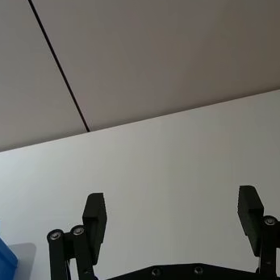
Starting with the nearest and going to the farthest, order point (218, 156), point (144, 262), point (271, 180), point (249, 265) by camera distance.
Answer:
point (249, 265)
point (144, 262)
point (271, 180)
point (218, 156)

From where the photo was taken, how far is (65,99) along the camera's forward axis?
538 mm

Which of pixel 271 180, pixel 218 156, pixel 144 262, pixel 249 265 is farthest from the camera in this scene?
pixel 218 156

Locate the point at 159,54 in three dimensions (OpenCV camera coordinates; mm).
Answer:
(30, -133, 485)

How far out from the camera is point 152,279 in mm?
113

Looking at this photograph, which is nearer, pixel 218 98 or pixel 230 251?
pixel 230 251

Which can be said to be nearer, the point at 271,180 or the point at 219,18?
the point at 271,180

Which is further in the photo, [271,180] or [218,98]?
[218,98]

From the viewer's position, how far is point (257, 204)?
0.496 ft

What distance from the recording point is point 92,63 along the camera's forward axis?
495mm

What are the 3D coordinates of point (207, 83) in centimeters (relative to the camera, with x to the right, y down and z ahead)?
(11.2, -9.4, 51.8)

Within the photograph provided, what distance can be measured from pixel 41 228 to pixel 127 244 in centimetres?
12.6

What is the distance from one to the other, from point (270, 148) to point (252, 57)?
0.503 feet

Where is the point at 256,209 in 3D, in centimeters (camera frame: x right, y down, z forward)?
(5.5, 3.3, 14.9)

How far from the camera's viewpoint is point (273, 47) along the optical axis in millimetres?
475

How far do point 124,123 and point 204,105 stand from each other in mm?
144

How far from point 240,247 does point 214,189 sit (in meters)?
0.085

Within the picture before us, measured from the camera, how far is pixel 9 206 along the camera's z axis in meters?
0.483

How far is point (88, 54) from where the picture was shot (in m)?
0.485

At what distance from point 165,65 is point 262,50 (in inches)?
6.06

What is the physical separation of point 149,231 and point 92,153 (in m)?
0.184

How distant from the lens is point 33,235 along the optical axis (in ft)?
1.406

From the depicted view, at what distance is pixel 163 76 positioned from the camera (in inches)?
20.10
